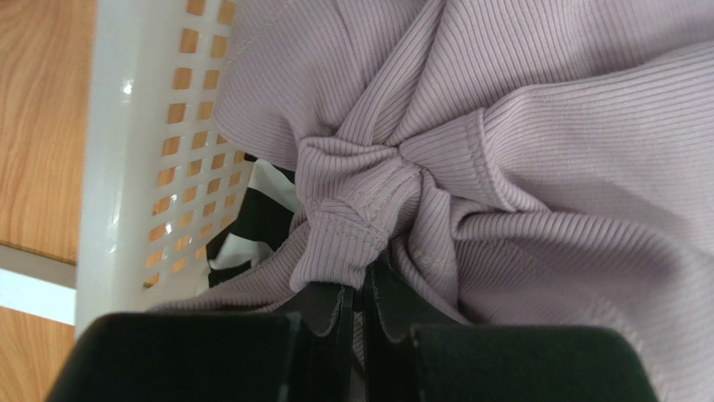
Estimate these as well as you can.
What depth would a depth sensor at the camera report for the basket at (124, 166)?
10.4 centimetres.
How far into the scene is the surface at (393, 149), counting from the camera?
12.6 centimetres.
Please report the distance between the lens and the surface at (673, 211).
11.9 centimetres.
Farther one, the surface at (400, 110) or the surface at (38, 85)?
The surface at (38, 85).
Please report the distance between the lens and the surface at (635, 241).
10.9 centimetres.
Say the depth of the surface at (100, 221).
10.7 centimetres.
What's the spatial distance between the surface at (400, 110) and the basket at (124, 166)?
8.7 centimetres.
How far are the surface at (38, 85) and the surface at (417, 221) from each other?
21.5 centimetres.
